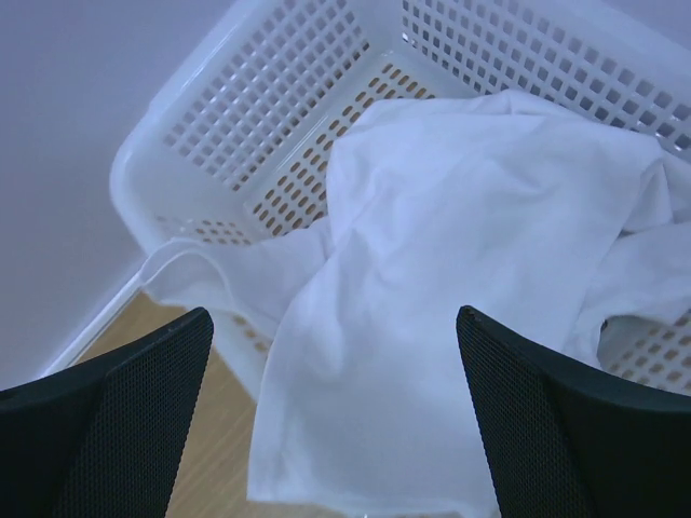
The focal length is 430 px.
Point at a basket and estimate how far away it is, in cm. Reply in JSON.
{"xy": [221, 164], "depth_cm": 33.2}
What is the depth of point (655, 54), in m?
0.193
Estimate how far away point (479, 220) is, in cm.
27.2
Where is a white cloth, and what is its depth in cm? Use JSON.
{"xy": [492, 204], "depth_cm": 26.9}
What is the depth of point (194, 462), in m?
0.343
